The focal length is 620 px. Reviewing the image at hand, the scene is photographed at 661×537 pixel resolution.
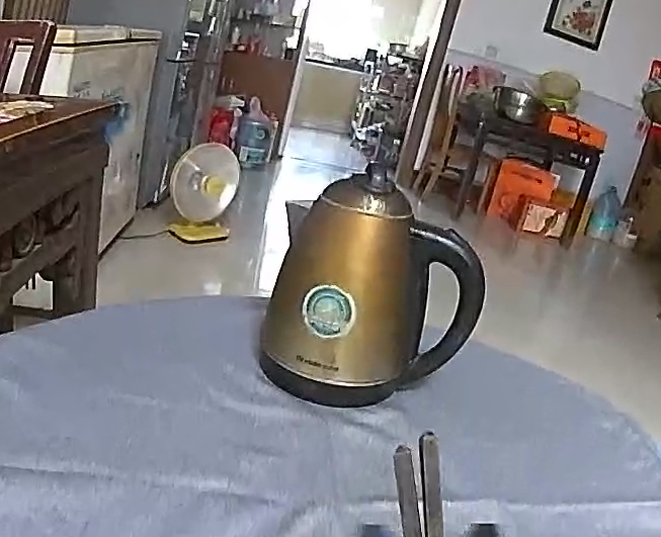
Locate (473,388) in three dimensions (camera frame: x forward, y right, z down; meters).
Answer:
(0.695, 0.165, 0.138)

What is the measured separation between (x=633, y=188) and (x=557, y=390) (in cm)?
463.5

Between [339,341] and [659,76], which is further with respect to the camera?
[659,76]

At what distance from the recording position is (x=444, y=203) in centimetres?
436.9

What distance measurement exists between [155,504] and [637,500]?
0.46m

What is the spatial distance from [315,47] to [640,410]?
3789mm

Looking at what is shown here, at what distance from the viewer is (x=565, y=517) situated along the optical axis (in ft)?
1.64

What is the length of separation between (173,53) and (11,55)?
1604 millimetres

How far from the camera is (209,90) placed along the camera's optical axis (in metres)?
3.90

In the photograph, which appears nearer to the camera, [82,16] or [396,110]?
[82,16]

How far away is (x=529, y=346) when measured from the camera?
238.6cm

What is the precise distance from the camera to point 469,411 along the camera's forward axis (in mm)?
649

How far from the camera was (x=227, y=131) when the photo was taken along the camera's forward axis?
13.830ft

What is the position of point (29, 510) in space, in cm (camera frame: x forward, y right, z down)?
(39.7, -22.9, 16.5)

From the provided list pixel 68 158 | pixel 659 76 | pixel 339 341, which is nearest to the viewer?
pixel 339 341

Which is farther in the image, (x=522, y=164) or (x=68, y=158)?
(x=522, y=164)

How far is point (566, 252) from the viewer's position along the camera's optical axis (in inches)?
156.86

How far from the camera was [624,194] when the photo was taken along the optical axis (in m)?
4.73

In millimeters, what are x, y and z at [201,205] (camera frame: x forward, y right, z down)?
(2716, -570, -288)

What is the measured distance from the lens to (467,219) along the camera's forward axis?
161.70 inches

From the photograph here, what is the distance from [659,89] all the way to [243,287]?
3.94 m

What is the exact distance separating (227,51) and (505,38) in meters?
2.06

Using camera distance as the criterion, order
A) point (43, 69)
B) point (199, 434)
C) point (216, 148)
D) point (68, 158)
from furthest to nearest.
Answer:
1. point (216, 148)
2. point (43, 69)
3. point (68, 158)
4. point (199, 434)
